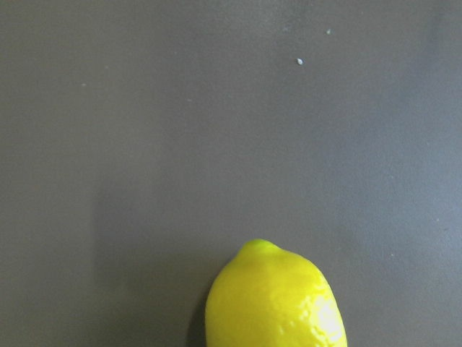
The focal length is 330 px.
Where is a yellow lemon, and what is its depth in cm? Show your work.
Position in the image: (270, 299)
Edges: (209, 293), (332, 293)
Apparent span = 332 - 209 = 123 px
Physical span ≈ 5.3 cm
Depth = focal length · physical span / apparent span = 330 · 5.3 / 123 = 14.2 cm
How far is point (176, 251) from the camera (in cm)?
18.2
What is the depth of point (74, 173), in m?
0.18
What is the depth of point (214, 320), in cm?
13.9
